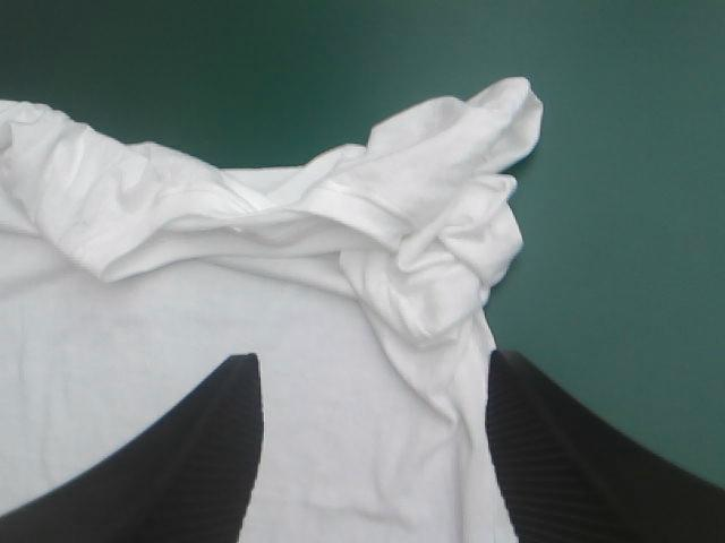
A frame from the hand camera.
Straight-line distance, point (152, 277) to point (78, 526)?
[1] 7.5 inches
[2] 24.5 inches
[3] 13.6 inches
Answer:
3
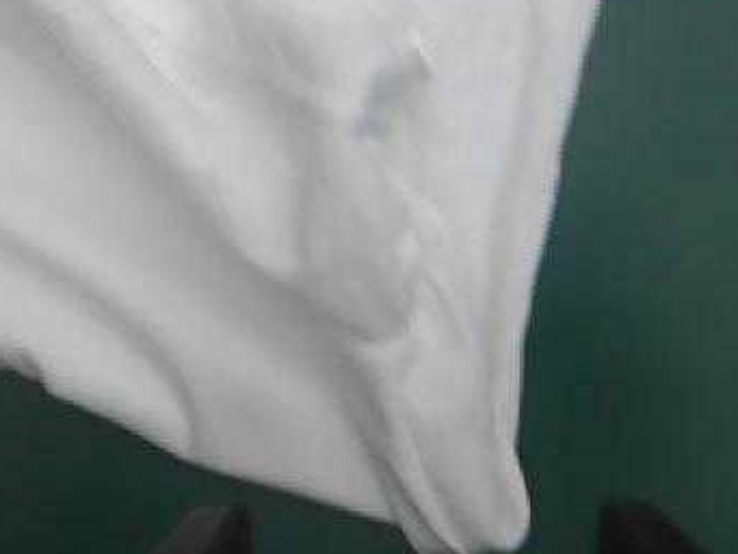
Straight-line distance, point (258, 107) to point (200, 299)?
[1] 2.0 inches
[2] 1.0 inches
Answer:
1
